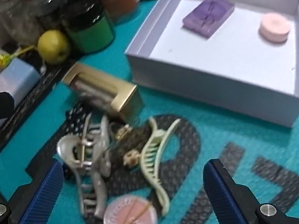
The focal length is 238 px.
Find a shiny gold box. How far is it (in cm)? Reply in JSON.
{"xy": [111, 92], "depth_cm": 27.5}
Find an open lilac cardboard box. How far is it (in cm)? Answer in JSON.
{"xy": [215, 81], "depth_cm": 24.8}
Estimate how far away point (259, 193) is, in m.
0.211
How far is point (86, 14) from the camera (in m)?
0.330
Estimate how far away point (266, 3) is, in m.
0.345
